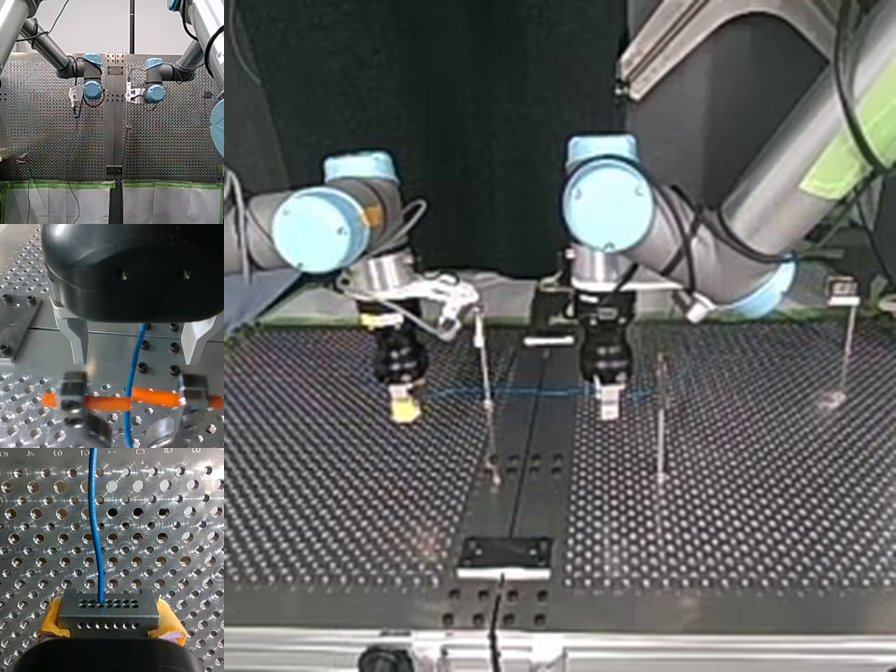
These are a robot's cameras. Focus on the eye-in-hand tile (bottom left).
Can you tell how far the point at 118,629 is from the camera? (Unit: mm) Looks like 114 mm.
Which is further off, the connector seen at 108,611 or the point at 196,576? I'd go with the point at 196,576.
How far are the connector seen at 108,611 and the point at 196,576 from each other? (Unit: mm) Approximately 144 mm.
Which is nearer to us in this shot, the point at 205,616 or the point at 171,661? The point at 171,661 is in front.
Tell me how far into the scene the point at 140,572 sits, measured from the camera. (Unit: mm) Around 237 mm.
Let me know the depth of the point at 86,469. (Unit: mm) The camera is 210 mm from the point at 86,469.
Checking: how far is the point at 205,616 from the point at 118,629? (Unit: mm) It's about 160 mm.
distance camera the point at 164,513
(Unit: mm) Estimated at 225 mm.
